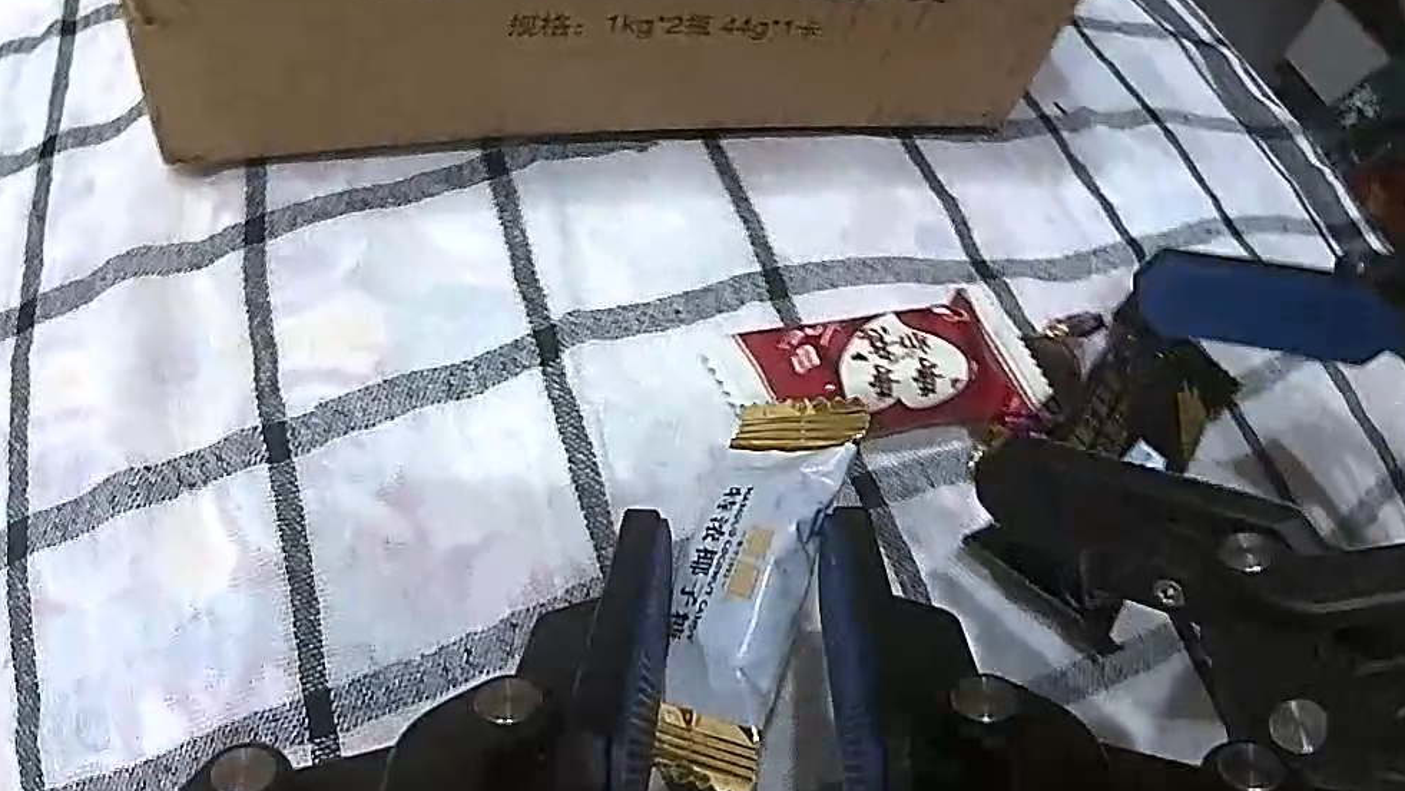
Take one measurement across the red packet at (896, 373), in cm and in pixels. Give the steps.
True span ≈ 6.5 cm
Opposite edges: (740, 404), (1027, 349)
Span in the image = √((1027 - 740)² + (404 - 349)²) = 292 px
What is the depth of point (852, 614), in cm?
9.8
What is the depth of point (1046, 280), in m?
0.23
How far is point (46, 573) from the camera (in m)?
0.12
